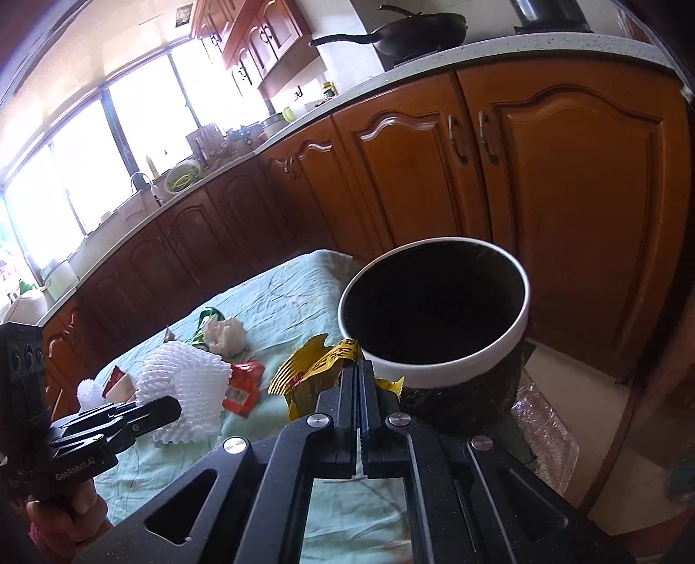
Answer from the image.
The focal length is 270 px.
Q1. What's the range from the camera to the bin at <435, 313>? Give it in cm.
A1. Approximately 36.9 cm.

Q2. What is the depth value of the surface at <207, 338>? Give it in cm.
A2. Approximately 33.9 cm.

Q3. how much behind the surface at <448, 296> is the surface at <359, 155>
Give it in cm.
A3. Approximately 38.7 cm.

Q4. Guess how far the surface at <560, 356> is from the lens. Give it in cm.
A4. Approximately 57.5 cm.

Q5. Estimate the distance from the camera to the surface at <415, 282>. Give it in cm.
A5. Approximately 35.5 cm.

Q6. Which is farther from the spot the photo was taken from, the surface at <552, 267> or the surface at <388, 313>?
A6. The surface at <552, 267>.

